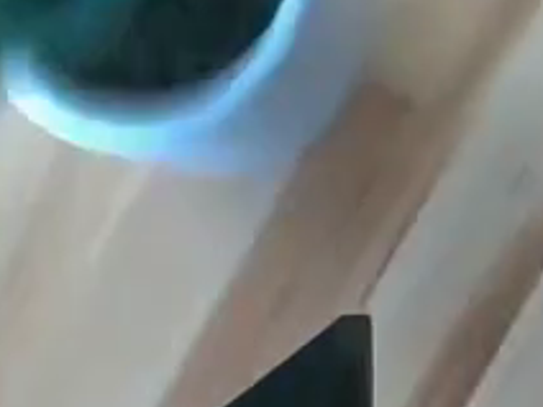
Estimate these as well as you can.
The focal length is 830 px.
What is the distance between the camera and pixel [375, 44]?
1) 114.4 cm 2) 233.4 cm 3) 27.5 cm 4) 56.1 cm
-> 3
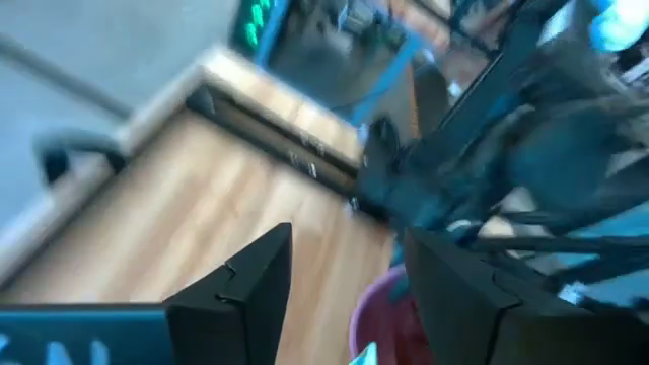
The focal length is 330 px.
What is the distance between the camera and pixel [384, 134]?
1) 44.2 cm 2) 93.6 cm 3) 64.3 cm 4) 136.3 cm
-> 3
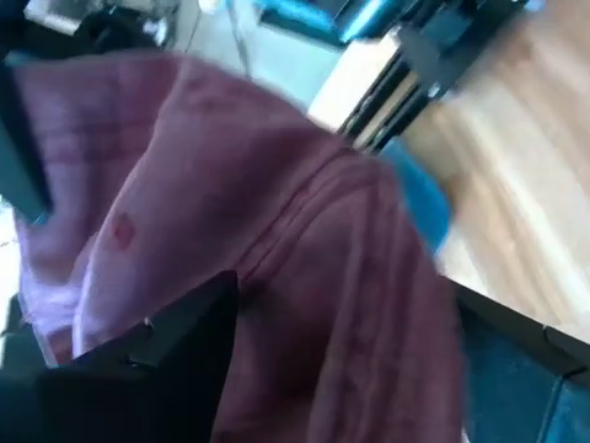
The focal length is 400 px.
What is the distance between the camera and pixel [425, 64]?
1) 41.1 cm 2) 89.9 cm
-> 1
